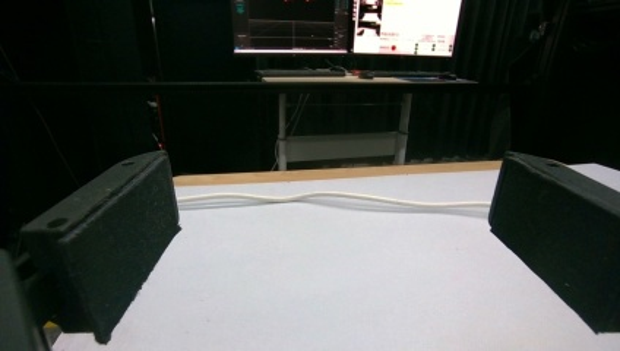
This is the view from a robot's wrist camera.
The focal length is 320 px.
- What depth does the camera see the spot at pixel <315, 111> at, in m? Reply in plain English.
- The z-distance from the camera to the spot at pixel <315, 111> is 2.250 m.
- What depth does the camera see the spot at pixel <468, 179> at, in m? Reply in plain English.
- The z-distance from the camera to the spot at pixel <468, 179> is 0.538 m.
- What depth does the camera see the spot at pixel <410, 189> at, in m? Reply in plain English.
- The z-distance from the camera to the spot at pixel <410, 189> is 0.489 m.
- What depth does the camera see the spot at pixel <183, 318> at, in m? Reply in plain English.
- The z-distance from the camera to the spot at pixel <183, 318> is 0.246 m.
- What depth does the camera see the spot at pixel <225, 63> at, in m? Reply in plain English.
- The z-distance from the camera to the spot at pixel <225, 63> is 1.968 m.
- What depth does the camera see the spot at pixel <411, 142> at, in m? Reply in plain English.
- The z-distance from the camera to the spot at pixel <411, 142> is 2.438 m.
